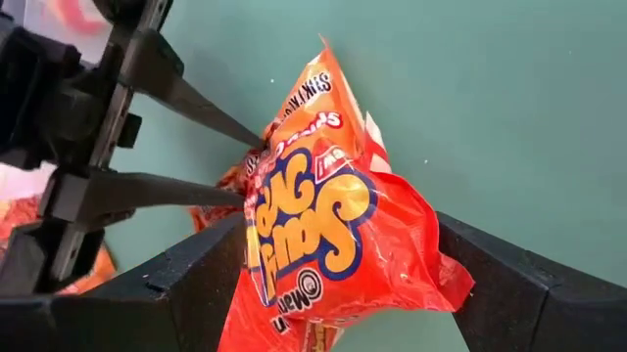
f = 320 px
From where the picture was taken, the surface at (438, 50) is about 13.0 centimetres away.
From where the picture was taken, the surface at (436, 202) is about 13.3 centimetres away.
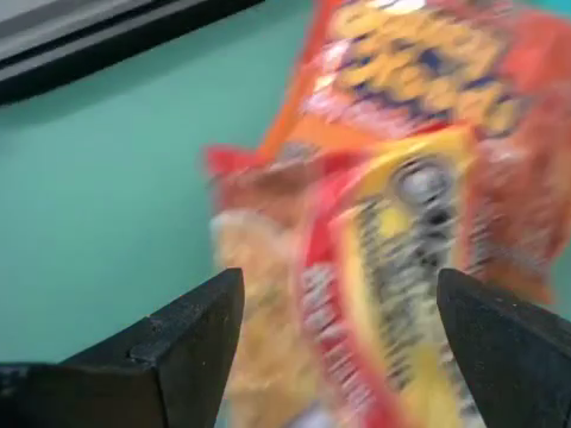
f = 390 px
From where the picture was taken, the surface at (94, 225) is about 20.4 centimetres away.
From where the picture was taken, the surface at (42, 128) is about 22.4 centimetres away.
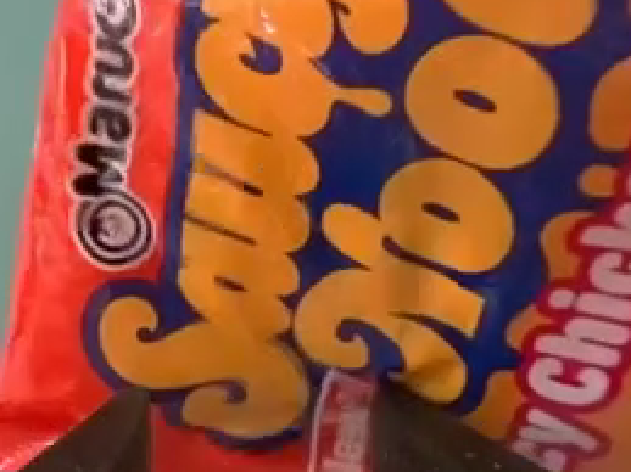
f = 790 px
From where the picture was taken, the surface at (69, 344) is about 10.3 centimetres away.
From where the picture was taken, the surface at (15, 49) is about 13.5 centimetres away.
